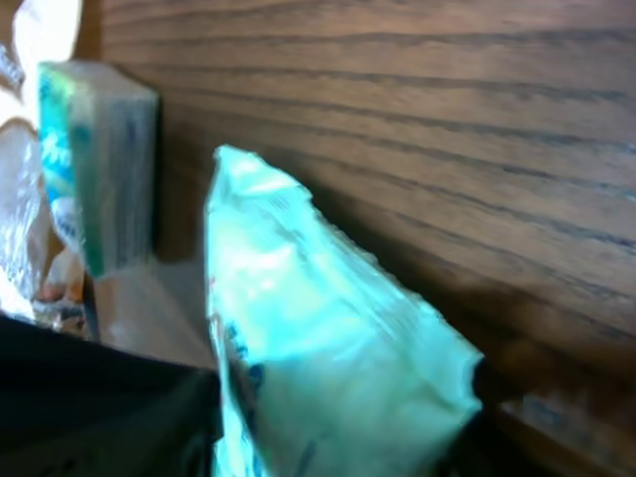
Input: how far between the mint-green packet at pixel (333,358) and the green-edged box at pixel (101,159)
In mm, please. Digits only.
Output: 115
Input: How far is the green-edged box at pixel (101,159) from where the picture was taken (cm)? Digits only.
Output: 15.0
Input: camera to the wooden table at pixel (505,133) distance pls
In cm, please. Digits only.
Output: 7.4
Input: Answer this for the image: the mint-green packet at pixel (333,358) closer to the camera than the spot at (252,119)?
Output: Yes.
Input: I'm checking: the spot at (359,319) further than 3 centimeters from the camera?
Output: Yes.
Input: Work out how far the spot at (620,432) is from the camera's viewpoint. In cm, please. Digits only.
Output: 7.0
